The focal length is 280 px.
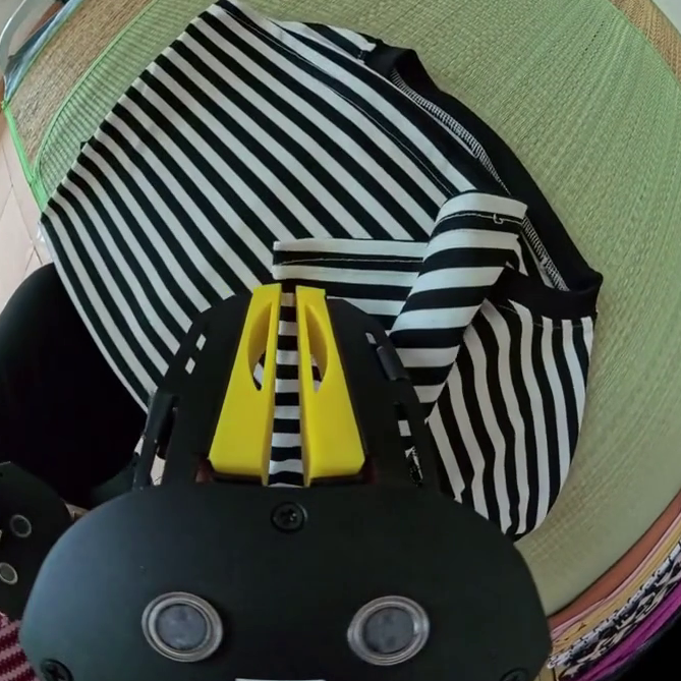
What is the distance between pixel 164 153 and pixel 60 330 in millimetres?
235

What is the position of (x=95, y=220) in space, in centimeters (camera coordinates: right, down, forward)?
(-25.9, -12.1, 21.0)

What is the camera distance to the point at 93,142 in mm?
179

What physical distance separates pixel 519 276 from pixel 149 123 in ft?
1.24

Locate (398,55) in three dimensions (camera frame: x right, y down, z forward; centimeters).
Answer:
(6.7, -24.7, 17.2)

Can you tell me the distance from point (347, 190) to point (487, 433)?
0.796ft

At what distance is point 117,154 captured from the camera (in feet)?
0.63

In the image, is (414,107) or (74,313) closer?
(414,107)

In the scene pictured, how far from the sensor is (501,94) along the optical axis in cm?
19.1

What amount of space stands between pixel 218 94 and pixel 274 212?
14.2 cm

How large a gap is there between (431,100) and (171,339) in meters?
0.32

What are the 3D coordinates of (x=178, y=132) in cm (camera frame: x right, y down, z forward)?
(-14.9, -19.6, 19.3)

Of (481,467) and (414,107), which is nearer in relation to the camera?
(414,107)

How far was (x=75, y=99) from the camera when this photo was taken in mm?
194

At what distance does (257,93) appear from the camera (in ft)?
0.62

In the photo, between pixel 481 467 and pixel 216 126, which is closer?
pixel 216 126

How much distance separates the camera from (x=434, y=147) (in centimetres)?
19.4

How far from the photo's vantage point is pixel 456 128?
0.19 metres

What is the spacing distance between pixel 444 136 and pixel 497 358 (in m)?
0.19

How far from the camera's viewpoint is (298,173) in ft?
0.67

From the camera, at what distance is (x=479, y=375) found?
234 mm
